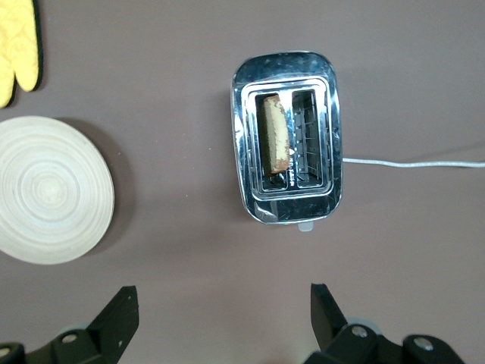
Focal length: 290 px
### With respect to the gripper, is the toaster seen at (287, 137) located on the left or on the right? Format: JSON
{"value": "right"}

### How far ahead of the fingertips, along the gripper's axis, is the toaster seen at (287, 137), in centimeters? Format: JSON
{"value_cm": 23.1}

